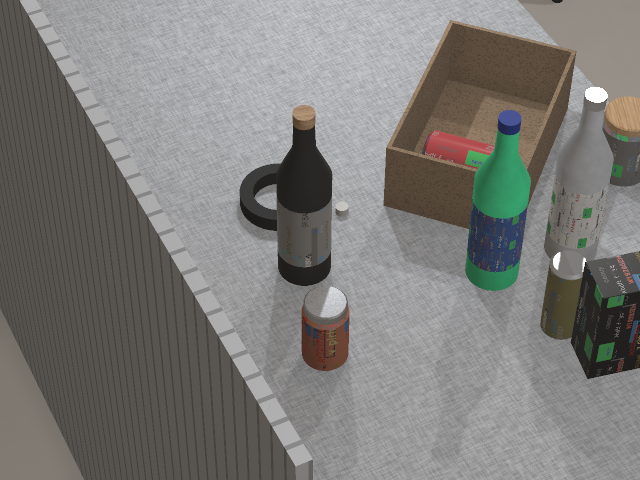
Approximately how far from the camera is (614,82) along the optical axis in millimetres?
4023

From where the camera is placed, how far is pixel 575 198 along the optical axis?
2354 millimetres

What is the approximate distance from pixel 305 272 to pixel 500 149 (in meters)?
0.34

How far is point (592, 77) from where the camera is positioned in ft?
13.24

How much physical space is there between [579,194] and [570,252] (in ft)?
0.31

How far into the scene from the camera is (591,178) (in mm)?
2323

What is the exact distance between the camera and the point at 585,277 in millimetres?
2249

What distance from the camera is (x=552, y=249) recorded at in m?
2.45

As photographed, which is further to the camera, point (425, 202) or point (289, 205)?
point (425, 202)

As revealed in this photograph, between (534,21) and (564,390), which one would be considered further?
(534,21)

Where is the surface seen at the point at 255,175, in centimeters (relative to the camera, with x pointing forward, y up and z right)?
(254.4, 9.6, -9.6)

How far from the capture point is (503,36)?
2.62 meters

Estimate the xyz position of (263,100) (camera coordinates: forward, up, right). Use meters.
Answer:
(2.689, 0.219, -0.089)

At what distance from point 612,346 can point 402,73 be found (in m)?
0.66

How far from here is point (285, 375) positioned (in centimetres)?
232.3

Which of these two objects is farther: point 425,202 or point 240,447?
point 425,202

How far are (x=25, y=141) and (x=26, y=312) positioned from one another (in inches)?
26.81
